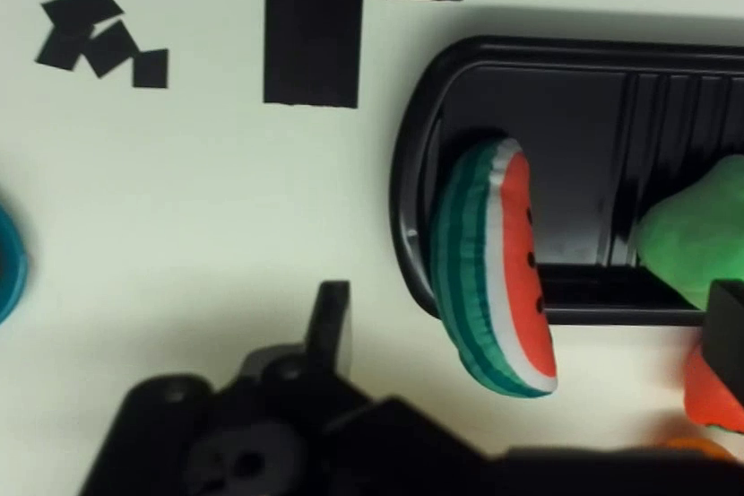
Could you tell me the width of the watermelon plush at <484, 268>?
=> Something like 5.1 cm.
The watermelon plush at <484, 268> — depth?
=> 30.5 cm or so.
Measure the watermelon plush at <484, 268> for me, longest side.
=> I'd put the watermelon plush at <484, 268> at 12.3 cm.
